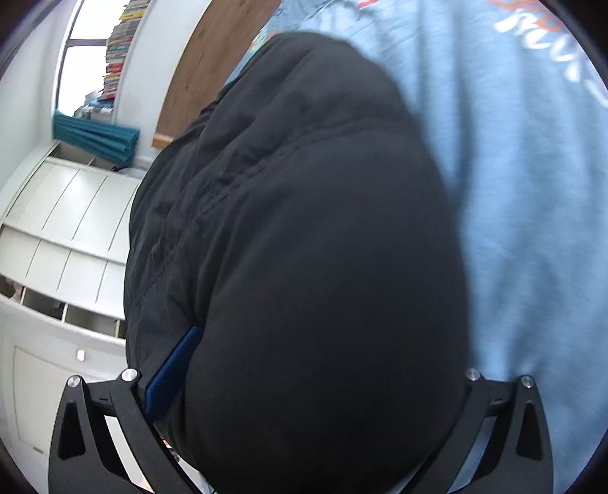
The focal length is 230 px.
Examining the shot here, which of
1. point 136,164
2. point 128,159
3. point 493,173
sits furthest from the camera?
point 136,164

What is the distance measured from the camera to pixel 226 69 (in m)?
1.029

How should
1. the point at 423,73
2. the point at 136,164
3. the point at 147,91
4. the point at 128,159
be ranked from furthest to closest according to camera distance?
the point at 136,164
the point at 128,159
the point at 147,91
the point at 423,73

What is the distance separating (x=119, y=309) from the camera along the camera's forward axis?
99.3cm

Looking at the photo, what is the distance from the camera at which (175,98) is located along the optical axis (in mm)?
1134

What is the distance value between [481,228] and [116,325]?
148.6 cm

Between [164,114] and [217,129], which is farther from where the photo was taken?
[164,114]

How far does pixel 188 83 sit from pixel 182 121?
30.4 cm

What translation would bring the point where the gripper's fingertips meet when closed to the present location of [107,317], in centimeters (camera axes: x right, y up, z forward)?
(-114.2, -32.7, 86.4)

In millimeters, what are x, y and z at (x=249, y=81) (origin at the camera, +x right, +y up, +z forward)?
(-31, 104, 109)

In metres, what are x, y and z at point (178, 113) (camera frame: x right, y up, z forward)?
(-0.842, 0.981, 1.230)

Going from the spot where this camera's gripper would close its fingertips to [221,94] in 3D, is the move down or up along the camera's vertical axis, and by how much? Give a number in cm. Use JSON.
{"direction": "up", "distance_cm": 17.5}

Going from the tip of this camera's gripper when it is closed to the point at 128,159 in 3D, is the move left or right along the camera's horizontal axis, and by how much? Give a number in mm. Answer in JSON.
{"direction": "left", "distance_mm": 1355}

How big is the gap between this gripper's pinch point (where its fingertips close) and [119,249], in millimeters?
1496

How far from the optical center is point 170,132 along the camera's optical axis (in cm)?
134.2

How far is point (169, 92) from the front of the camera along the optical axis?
1080mm

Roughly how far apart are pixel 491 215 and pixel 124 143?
6.517ft

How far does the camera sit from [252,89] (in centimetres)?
10.6

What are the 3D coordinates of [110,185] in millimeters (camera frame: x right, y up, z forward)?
(-1407, 526, 1248)

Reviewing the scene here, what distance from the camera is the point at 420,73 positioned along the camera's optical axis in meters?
0.105

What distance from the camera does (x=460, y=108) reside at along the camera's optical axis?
8.2cm

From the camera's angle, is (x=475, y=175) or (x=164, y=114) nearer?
(x=475, y=175)

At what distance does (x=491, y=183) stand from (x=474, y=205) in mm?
13

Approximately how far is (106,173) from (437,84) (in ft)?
6.655

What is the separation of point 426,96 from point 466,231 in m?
0.090

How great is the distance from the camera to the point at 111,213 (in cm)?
117.2

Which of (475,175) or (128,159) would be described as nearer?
(475,175)
